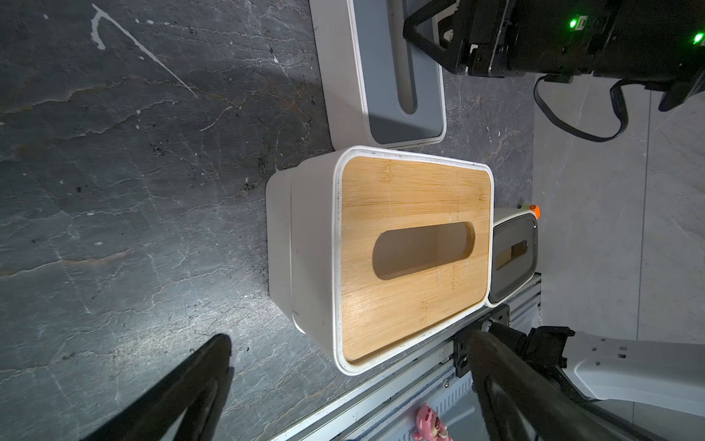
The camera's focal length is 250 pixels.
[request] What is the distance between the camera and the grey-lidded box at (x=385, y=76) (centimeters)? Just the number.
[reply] 22.3
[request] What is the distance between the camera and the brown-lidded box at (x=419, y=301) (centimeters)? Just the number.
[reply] 17.4
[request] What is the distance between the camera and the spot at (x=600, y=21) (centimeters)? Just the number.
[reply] 15.5
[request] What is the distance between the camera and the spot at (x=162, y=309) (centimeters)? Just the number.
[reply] 18.1
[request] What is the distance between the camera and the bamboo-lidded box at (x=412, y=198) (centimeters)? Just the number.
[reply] 16.4
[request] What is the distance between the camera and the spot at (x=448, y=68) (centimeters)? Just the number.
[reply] 21.3
